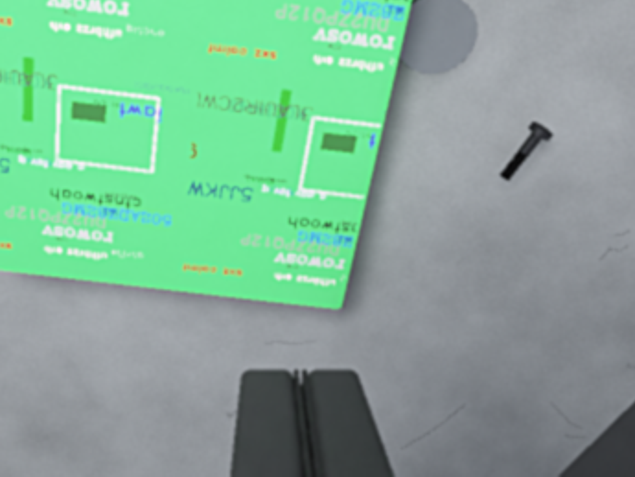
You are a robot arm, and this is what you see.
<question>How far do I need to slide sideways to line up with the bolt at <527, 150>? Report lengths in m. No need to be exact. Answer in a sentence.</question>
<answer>Centering the tool tip on the bolt at <527, 150> calls for a sideways translation of 0.08 m to the right.</answer>
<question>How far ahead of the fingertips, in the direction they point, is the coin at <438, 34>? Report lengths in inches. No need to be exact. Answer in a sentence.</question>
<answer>The along-axis distance from the fingertips to the coin at <438, 34> works out to 5 in.</answer>
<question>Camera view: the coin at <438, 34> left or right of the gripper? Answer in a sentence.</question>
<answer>With respect to the fingers, the coin at <438, 34> is located on the right.</answer>
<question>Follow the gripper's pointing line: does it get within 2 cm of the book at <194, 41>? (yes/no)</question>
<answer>no</answer>
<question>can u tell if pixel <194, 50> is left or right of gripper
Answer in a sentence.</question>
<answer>To line up with pixel <194, 50>, the gripper must shift left.</answer>
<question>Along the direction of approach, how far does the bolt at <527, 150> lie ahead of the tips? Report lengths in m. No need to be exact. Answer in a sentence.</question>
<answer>Moving straight along its axis, the tool tip reaches the level of the bolt at <527, 150> after 0.12 m.</answer>
